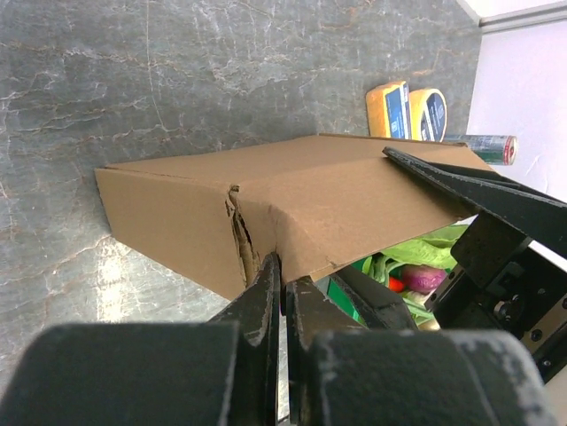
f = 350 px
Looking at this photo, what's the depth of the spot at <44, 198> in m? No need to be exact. 0.25 m
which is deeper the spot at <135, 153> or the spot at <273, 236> The spot at <135, 153>
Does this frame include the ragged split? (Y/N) Y
